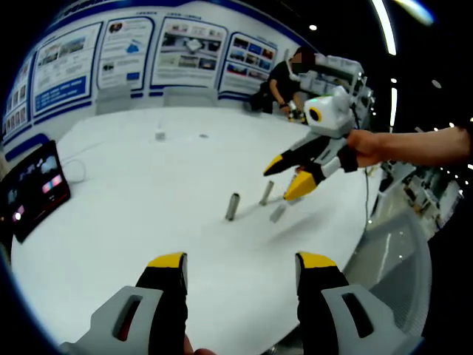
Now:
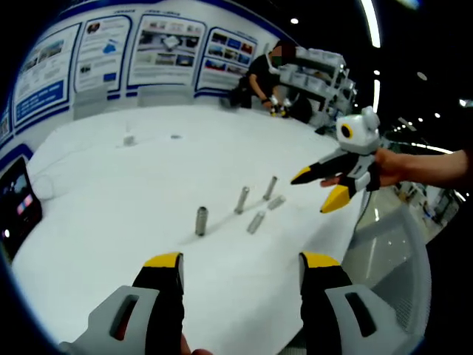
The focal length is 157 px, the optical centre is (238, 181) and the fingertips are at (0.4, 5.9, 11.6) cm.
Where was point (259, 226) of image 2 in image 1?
[280, 217]
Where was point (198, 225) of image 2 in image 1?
[229, 210]
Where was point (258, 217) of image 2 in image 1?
[279, 210]
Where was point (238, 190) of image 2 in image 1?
[262, 185]
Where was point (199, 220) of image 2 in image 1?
[231, 205]
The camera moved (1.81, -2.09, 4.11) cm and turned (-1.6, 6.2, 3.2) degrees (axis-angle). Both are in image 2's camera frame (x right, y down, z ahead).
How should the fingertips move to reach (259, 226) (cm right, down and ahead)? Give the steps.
In image 1: (280, 217)
Lens distortion: small
Without the rotation = (280, 217) rotated by (1.6, -6.2, -3.2) degrees = (264, 210)
Shift in y = 210 - 226 = -16 px
Pixels from centre = 210 - 181 = 29 px
Depth = (focal length * move down - pixels from centre * move ahead) / shift = (157 * (-2.09) - 29 * 4.11) / (-16) = (-328.13 - 119.19) / (-16) = -447.32 / (-16) = 28.0 cm
Right of the camera ≈ 3.8 cm
Down from the camera ≈ 8.3 cm
From the fingertips = (right, down, depth) - fingertips = (3.8, 8.3, 28.0) - (0.4, 5.9, 11.6) = (3.4, 2.4, 16.4) cm
If I closed now, would that point be between the fingertips? no
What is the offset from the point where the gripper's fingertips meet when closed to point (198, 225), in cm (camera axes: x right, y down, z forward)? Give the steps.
In image 1: (229, 210)
Lens distortion: too large to triangulate
Depth by eye ≈ 21.8 cm
Right of the camera ≈ -5.9 cm
Down from the camera ≈ 6.4 cm
From the fingertips = (right, down, depth) - fingertips = (-5.9, 6.4, 21.8) - (0.4, 5.9, 11.6) = (-6.3, 0.5, 10.2) cm
If I closed now, would that point be between the fingertips? no
